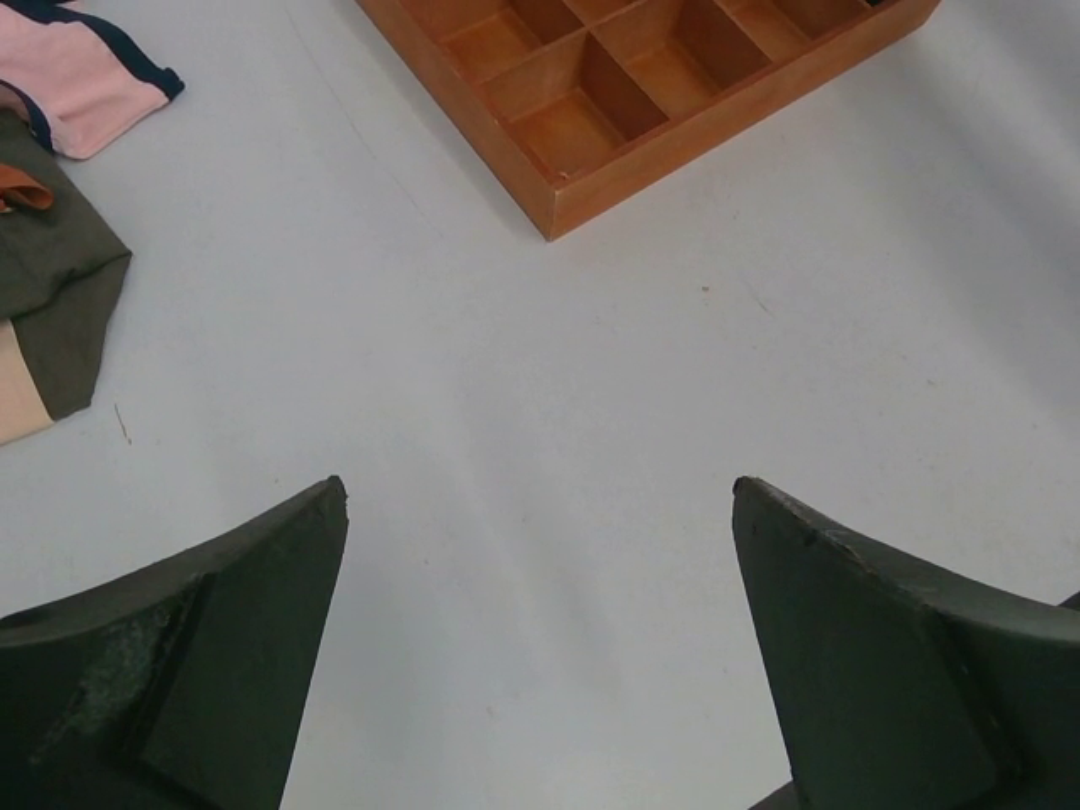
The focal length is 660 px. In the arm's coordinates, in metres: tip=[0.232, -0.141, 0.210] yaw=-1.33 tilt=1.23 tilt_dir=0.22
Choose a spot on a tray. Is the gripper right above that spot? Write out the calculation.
Tray: pixel (583, 100)
Where the gripper would land: (519, 580)
Offset right in the picture ≈ 0.039 m
Offset up in the picture ≈ 0.305 m
Picture right, in the arm's axes = (cos(yaw), sin(yaw)) = (cos(-1.33), sin(-1.33)) = (0.238, -0.971)
Picture up, in the arm's axes = (-sin(yaw), cos(yaw)) = (0.971, 0.238)
Move = offset right · picture right + offset up · picture up = 0.039 · (0.238, -0.971) + 0.305 · (0.971, 0.238) = (0.305, 0.035) m
New position = tip + move = (0.232, -0.141) + (0.305, 0.035) = (0.537, -0.106) m
Length of the move = √(0.305² + 0.035²) = 0.307 m
Lined up (within 0.02 m)? 0.307 ≥ 0.02, so no
